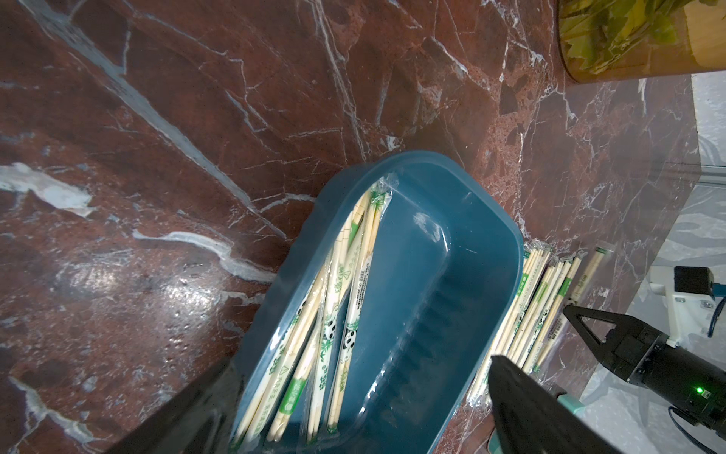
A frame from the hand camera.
[INFO] the spot at column 252, row 428 or the spot at column 93, row 155 in front: the spot at column 93, row 155
[INFO] the spot at column 231, row 30 depth value: 13 centimeters
[INFO] the spot at column 221, row 169 or the spot at column 288, row 388 in front: the spot at column 221, row 169
[INFO] camera-to-spot at column 214, row 396 distance: 8 centimeters
[INFO] depth reading for the spot at column 68, row 331: 13 centimeters
[INFO] 3D distance between the spot at column 288, row 388 and the spot at column 93, row 155: 17 centimeters
[INFO] estimated 3D distance, the spot at column 252, row 428 to the spot at column 231, row 30: 23 centimeters
